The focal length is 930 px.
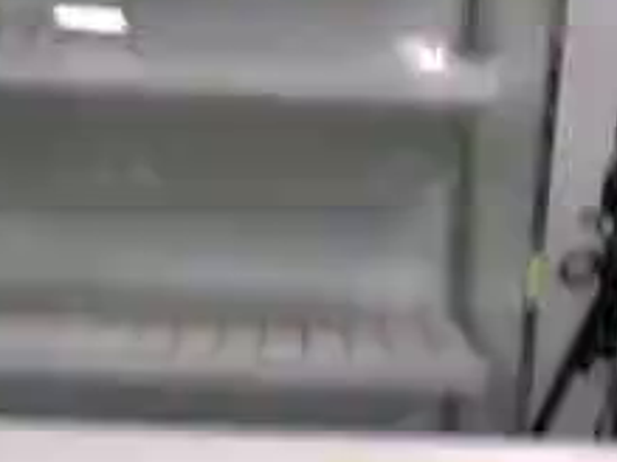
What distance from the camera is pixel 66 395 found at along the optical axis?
1.537 metres

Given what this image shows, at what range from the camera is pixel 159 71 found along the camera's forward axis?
116.9cm

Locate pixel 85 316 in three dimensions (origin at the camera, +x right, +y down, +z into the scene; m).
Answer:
(-0.324, 0.127, 1.360)

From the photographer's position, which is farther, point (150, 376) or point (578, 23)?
point (578, 23)

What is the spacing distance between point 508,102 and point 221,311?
520 mm

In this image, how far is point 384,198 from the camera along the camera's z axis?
1569mm

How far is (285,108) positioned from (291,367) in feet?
1.713

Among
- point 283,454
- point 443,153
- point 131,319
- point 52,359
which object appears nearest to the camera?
point 283,454

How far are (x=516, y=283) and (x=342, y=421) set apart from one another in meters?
0.536

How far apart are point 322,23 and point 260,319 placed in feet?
1.700

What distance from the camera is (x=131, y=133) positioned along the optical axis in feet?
5.070

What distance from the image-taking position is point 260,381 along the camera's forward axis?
3.890 feet

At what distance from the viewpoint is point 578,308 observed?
1.524m

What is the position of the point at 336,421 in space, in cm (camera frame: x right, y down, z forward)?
(4.8, 32.2, 155.0)

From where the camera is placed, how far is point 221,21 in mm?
1571

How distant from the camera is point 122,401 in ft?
5.053

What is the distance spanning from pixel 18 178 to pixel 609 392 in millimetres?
987

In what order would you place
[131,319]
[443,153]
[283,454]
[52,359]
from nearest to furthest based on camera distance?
[283,454] → [52,359] → [131,319] → [443,153]

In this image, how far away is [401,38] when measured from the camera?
1586 mm

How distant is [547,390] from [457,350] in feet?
1.233

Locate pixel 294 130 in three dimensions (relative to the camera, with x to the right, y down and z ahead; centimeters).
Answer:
(-2.2, -16.0, 155.6)

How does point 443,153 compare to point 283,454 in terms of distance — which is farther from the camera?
point 443,153
